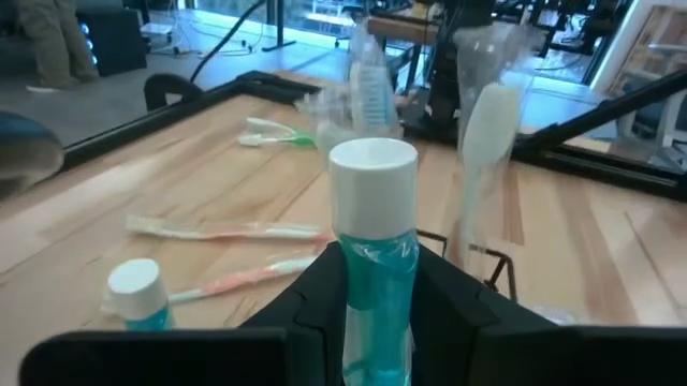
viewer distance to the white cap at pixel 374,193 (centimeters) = 8.4
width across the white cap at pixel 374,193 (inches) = 0.9
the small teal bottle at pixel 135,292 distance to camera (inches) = 6.2
